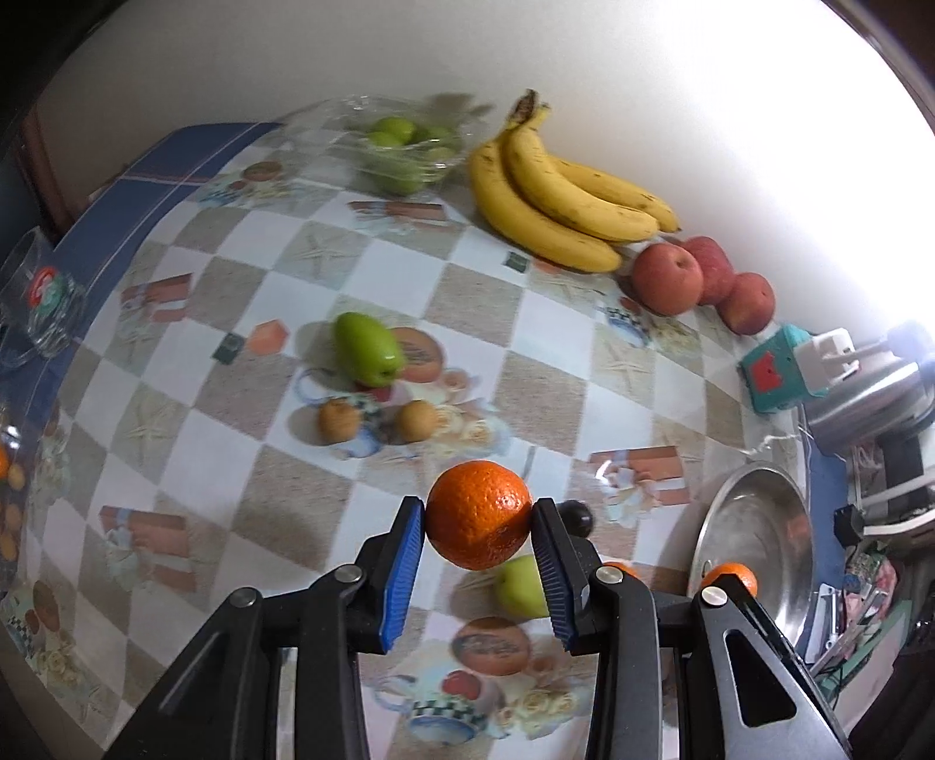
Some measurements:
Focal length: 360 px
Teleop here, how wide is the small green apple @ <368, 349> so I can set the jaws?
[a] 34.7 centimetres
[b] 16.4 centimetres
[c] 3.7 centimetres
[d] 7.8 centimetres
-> c
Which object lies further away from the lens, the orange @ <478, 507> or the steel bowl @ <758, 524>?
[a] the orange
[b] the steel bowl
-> b
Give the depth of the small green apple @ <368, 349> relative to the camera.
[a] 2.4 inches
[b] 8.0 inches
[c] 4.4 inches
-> b
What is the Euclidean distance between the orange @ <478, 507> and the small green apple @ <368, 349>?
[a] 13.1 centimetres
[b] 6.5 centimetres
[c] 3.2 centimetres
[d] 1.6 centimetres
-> a
